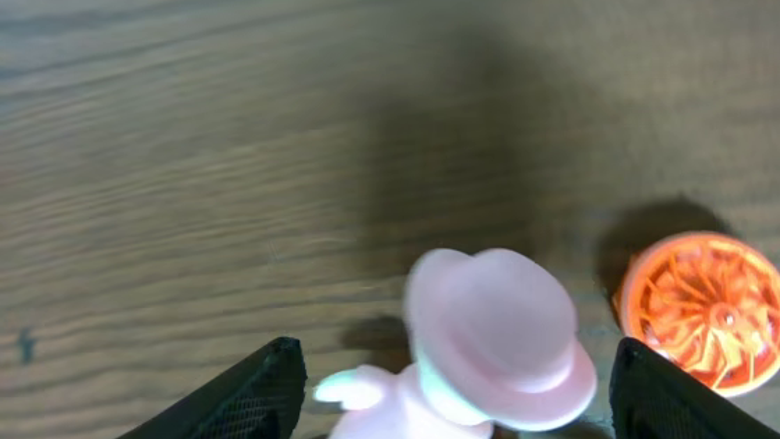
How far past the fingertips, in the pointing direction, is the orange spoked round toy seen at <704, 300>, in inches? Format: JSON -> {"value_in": 1.7}
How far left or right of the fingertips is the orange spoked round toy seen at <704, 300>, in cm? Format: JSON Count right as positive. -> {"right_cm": 8.1}
